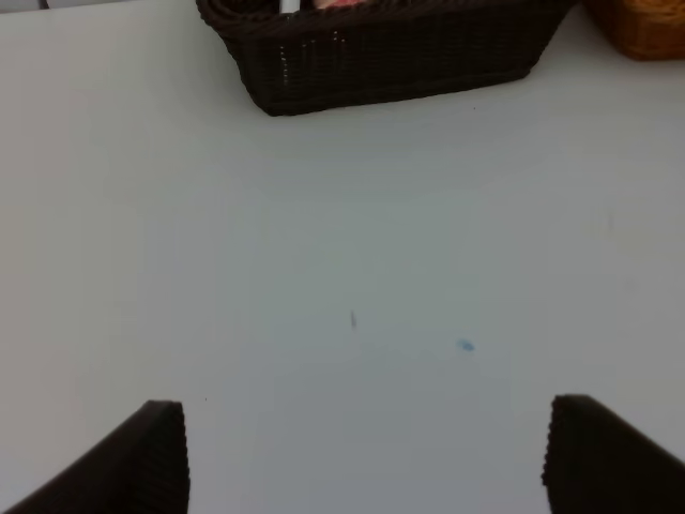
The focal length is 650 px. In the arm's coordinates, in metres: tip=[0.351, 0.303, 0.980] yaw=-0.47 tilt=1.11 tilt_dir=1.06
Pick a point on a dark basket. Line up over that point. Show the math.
Dark basket: at (386, 64)
Spot straight below the gripper: below the image
Offset right in the image ≈ 0.045 m
Offset up in the image ≈ 0.385 m
Image right, in the arm's axes = (cos(yaw), sin(yaw)) = (cos(-0.47), sin(-0.47)) = (0.892, -0.453)
Image up, in the arm's axes = (-sin(yaw), cos(yaw)) = (0.453, 0.892)
Move = offset right × image right + offset up × image up = 0.045 × (0.892, -0.453) + 0.385 × (0.453, 0.892) = (0.215, 0.323) m
Goal = tip + move = (0.351, 0.303) + (0.215, 0.323) = (0.566, 0.626) m
Distance to move = √(0.215² + 0.323²) = 0.388 m
Lined up before the move (within 0.02 m)? 0.388 ≥ 0.02, so no
